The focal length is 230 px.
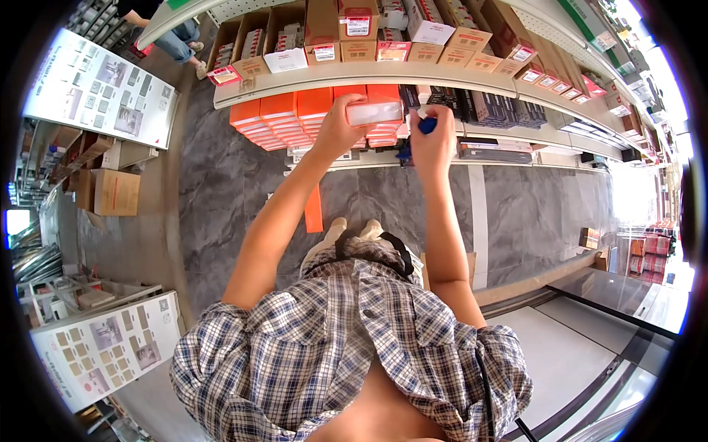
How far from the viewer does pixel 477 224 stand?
4.953 feet

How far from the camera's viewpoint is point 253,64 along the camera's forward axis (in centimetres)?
43.6

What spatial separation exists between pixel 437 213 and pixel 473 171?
139.9 centimetres

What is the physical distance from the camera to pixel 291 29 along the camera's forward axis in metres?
0.439

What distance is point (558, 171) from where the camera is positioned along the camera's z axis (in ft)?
4.876

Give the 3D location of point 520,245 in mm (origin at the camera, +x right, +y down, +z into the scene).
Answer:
(1423, 274, 1523)

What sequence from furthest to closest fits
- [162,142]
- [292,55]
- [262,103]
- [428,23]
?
[162,142] > [262,103] > [292,55] > [428,23]

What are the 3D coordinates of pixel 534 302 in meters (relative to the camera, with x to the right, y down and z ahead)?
(1.548, 0.767, 1.359)

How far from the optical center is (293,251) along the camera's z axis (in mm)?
1437

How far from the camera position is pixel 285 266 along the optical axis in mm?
1440

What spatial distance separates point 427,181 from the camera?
0.335 meters

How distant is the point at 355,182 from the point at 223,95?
3.436 ft

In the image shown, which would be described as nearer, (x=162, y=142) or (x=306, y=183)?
(x=306, y=183)

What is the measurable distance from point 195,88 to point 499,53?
2.467 m

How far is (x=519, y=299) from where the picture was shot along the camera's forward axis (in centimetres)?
139.3

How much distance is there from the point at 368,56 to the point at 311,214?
3.479 feet

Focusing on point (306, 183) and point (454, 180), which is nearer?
point (306, 183)

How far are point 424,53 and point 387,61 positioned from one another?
9.9 cm

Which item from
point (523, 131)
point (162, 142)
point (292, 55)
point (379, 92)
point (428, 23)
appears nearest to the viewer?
point (428, 23)

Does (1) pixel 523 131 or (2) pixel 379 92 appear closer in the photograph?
(2) pixel 379 92

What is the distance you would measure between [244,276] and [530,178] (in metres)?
2.127

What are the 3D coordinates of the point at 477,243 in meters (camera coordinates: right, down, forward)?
(0.946, 0.234, 1.525)

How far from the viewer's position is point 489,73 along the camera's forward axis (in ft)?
1.581
